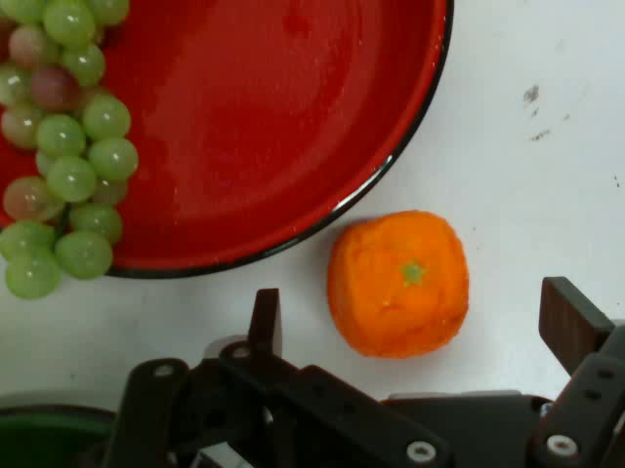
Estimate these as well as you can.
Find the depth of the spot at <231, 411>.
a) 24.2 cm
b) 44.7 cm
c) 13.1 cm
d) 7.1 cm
c
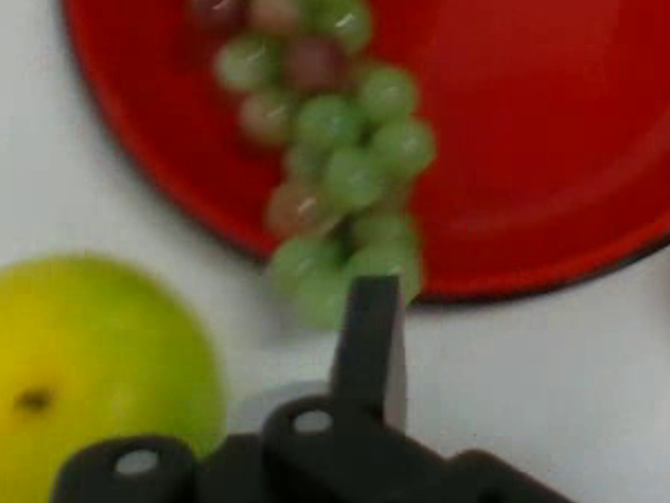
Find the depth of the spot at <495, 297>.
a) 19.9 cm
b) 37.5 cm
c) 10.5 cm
b
